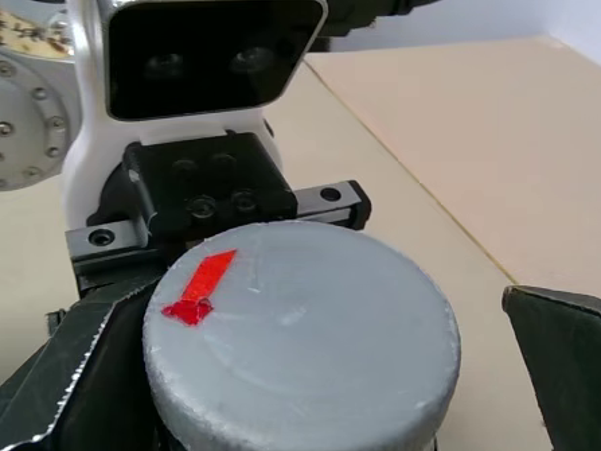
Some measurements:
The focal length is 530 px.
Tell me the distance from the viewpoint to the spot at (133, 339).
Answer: 3.0 inches.
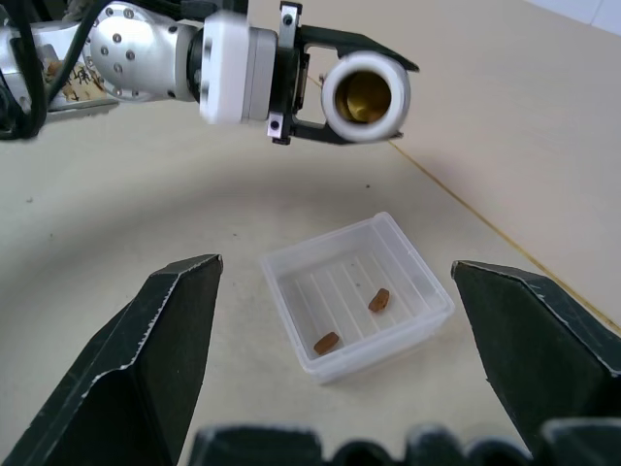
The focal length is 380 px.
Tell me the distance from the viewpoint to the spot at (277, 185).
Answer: 14.6 inches.
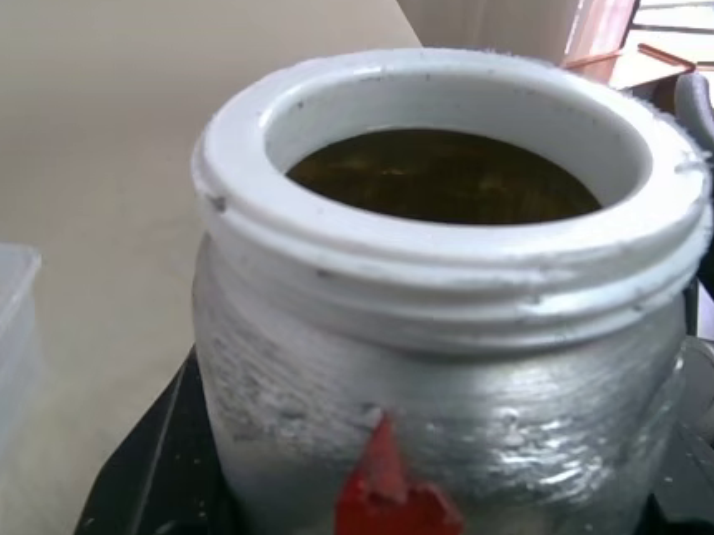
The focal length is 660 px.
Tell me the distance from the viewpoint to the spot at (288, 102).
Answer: 2.4 inches.
